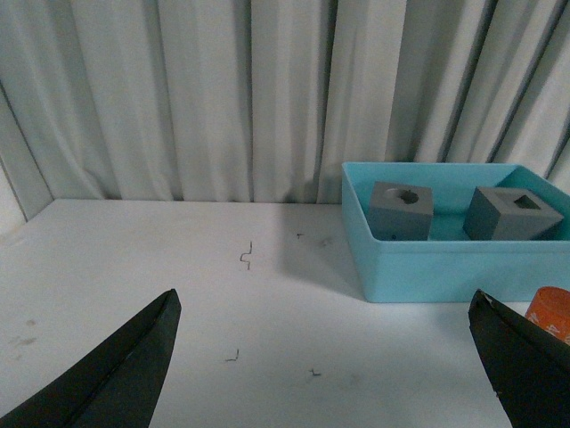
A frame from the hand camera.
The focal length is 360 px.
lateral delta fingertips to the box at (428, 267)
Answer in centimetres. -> Right: 16.3 centimetres.
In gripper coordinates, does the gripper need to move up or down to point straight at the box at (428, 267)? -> Down.
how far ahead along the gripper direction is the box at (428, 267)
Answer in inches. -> ~10.2 inches.
